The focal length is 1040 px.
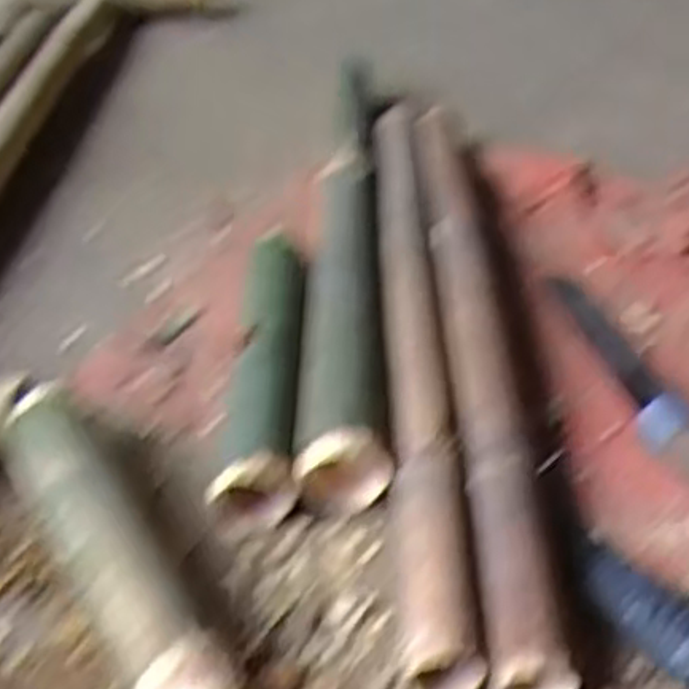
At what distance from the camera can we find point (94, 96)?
3.846ft

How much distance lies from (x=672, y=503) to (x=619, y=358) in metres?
0.146

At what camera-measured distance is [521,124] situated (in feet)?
3.594

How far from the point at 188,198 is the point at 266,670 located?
547 mm

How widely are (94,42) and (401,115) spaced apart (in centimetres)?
40.9

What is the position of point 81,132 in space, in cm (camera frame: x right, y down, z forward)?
(-27.1, -21.8, 109.6)

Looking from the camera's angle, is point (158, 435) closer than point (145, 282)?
Yes

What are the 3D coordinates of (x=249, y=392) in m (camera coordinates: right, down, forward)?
(-0.061, 0.031, 0.672)

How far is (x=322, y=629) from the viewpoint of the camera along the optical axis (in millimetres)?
575

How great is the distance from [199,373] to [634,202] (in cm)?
39.7

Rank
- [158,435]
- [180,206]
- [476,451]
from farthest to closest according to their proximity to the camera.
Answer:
[180,206] > [158,435] > [476,451]

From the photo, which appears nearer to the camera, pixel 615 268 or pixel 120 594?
pixel 120 594

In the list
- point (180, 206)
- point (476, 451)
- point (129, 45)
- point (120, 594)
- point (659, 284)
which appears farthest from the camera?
point (129, 45)

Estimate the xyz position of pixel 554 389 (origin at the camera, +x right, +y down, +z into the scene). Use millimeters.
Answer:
(147, 31, 717)

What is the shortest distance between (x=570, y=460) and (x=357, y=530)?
14.4 centimetres

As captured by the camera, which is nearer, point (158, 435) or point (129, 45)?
point (158, 435)

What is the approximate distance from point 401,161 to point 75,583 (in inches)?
19.03

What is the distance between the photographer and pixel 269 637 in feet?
1.870

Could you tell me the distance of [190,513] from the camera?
0.638 metres

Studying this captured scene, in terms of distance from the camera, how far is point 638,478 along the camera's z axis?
63.6 cm

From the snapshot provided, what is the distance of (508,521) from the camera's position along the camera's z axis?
57.8 cm

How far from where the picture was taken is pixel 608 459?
651 mm

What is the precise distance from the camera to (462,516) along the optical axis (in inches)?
23.03
